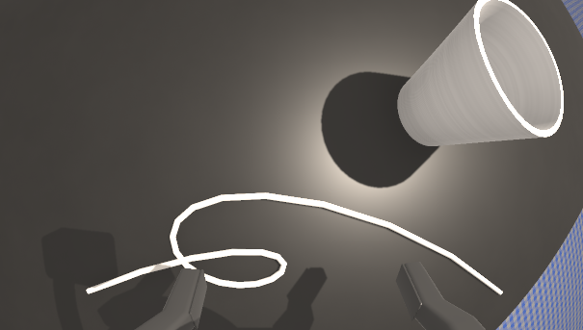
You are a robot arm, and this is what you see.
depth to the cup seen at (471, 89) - 0.10 m
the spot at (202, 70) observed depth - 0.17 m
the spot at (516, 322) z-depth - 1.09 m
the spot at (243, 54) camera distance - 0.17 m
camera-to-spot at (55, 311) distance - 0.13 m
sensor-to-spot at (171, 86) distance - 0.16 m
